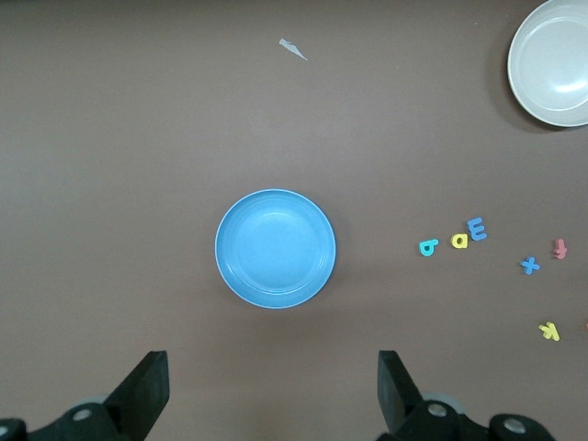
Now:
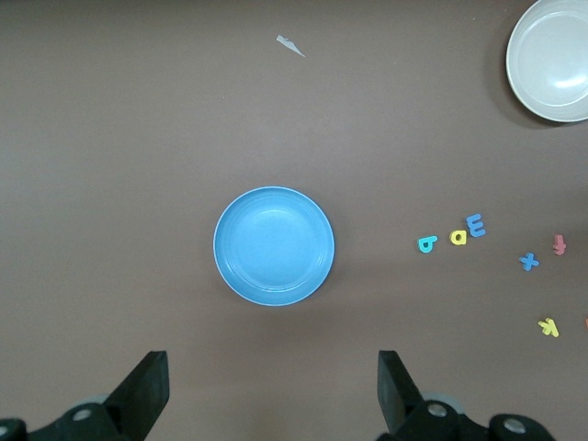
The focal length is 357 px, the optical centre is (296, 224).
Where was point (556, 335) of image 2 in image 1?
[557, 339]
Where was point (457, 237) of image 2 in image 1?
[459, 241]
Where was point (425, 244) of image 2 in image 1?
[427, 248]
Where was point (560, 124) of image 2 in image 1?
[561, 128]
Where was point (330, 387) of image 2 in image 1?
[330, 390]
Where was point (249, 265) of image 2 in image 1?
[250, 267]
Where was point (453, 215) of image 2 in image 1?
[454, 219]
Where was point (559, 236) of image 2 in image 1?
[561, 240]
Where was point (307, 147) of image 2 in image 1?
[309, 150]
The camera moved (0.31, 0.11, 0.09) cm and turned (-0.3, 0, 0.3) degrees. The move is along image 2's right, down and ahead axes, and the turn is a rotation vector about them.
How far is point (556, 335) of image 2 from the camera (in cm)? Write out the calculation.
In image 1: (557, 339)
Lens distortion: small
Without the rotation = (557, 339) rotated by (0.3, 0, -0.3) degrees = (557, 336)
Parallax in x = 557 - 556 = 1 px, too small to triangulate
Estimated depth ≈ 60.5 cm
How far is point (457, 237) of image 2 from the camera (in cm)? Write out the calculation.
In image 1: (459, 241)
Lens distortion: small
Without the rotation = (459, 241) rotated by (0.3, 0, -0.3) degrees = (459, 238)
Parallax in x = 459 - 457 = 2 px, too small to triangulate
Estimated depth ≈ 59.4 cm
